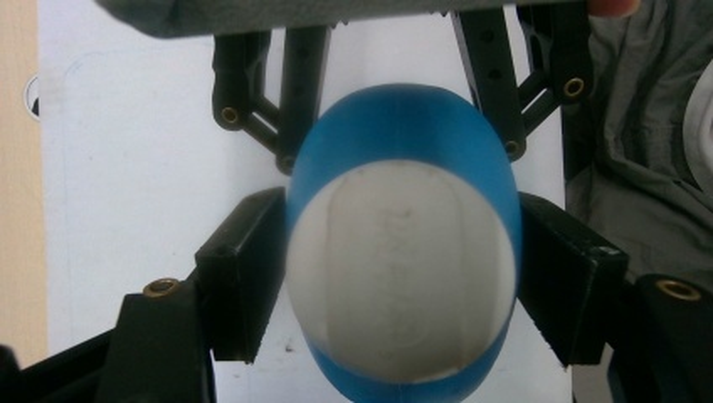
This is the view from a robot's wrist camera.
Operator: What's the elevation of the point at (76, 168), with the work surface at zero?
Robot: 0 mm
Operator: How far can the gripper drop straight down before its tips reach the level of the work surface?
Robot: 224 mm
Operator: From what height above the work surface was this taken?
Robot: 338 mm
